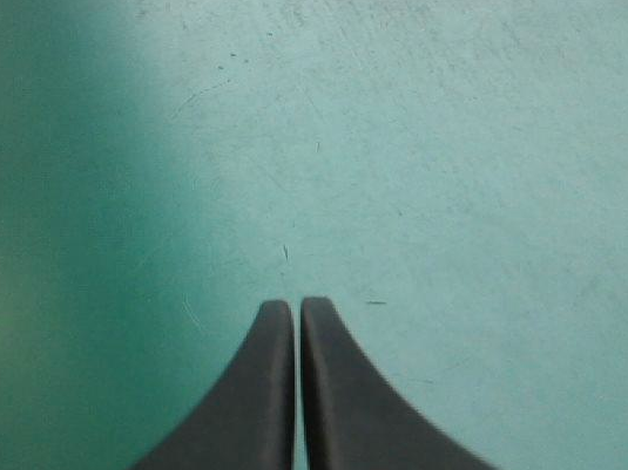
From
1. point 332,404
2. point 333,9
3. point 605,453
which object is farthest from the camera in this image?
point 333,9

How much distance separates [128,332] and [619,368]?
0.22 meters

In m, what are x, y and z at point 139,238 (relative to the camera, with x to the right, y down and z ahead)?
(-0.091, 0.002, 0.301)

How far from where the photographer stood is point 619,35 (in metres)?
0.36

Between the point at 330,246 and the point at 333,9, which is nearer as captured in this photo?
the point at 330,246

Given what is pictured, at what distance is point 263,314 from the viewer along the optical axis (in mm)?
108

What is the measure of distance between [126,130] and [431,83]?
0.605 ft

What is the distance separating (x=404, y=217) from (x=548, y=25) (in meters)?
0.17

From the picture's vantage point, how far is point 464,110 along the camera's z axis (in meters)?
0.34

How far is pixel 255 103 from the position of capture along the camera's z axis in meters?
0.34

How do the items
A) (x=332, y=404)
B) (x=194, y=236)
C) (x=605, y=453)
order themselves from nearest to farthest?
1. (x=332, y=404)
2. (x=605, y=453)
3. (x=194, y=236)

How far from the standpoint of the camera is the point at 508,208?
30.3cm

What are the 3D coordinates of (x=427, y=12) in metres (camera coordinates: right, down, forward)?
(0.075, -0.147, 0.378)

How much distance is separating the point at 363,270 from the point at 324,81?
129 millimetres

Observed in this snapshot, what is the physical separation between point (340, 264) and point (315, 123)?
0.302ft

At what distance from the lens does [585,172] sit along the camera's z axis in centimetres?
31.3

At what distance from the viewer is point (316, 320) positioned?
106 mm

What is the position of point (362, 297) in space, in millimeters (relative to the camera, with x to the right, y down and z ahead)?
(23, 30, 282)

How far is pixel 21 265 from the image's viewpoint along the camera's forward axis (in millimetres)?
295

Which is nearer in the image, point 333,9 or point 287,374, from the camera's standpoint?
point 287,374

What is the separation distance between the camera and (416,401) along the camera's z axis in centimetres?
25.9

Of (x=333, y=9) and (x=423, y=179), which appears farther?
(x=333, y=9)
